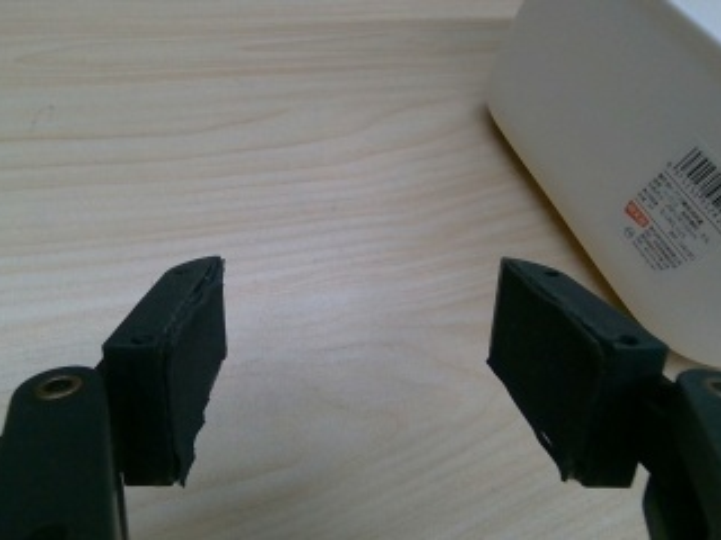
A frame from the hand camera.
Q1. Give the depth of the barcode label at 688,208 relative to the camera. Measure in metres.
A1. 0.156 m

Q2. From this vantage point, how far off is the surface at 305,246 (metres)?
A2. 0.179 m

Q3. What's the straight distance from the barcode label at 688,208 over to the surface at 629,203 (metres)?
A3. 0.020 m

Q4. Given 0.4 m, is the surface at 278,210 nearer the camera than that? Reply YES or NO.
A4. YES

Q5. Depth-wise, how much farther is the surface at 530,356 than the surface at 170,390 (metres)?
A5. 0.025 m

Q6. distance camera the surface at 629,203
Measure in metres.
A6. 0.174 m

